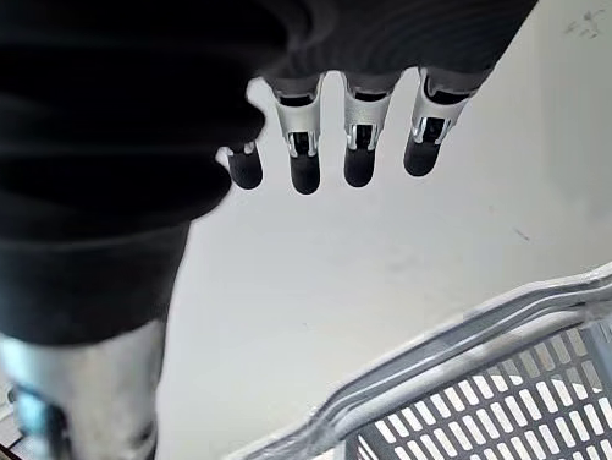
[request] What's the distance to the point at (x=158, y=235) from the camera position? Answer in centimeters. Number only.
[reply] 6.3
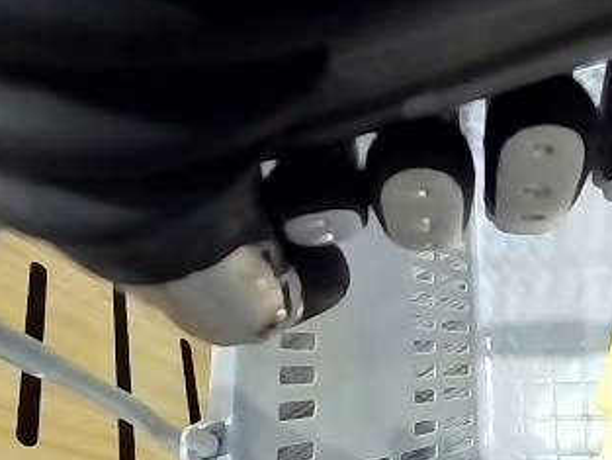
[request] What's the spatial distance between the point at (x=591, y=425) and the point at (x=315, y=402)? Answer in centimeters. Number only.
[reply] 16.7
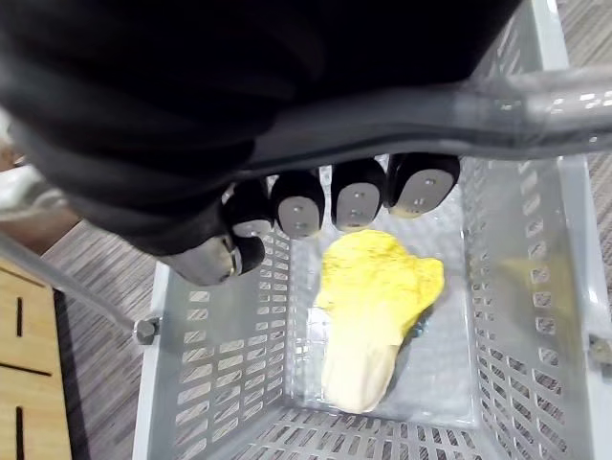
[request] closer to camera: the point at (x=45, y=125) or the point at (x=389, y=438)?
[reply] point at (x=45, y=125)
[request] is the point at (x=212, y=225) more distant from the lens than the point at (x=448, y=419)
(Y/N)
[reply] N
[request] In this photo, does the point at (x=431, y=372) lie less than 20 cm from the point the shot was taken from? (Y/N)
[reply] N
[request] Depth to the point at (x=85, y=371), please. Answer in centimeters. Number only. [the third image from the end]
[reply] 6.8
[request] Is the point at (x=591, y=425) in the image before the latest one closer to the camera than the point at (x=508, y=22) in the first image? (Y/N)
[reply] N
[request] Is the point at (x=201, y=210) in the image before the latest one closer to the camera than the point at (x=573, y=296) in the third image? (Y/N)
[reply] Y
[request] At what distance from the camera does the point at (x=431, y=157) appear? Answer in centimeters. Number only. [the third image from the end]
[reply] 16.4
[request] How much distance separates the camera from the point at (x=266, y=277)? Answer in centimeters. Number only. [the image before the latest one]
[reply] 9.3
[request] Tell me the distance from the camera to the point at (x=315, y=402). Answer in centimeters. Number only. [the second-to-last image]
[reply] 24.0
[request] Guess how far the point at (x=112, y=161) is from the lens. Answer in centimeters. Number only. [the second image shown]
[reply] 6.4
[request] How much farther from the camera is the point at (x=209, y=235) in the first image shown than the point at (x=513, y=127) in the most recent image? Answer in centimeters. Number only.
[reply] 57.2
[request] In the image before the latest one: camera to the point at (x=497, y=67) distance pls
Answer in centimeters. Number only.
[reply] 6.3
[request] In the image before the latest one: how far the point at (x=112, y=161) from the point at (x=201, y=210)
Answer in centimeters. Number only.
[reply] 1.3
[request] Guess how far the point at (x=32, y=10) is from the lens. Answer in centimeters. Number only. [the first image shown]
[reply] 4.1
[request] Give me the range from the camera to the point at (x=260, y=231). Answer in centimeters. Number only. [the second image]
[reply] 8.6
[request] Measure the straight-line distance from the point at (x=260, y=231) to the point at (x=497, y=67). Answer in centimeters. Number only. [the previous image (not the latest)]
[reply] 4.0
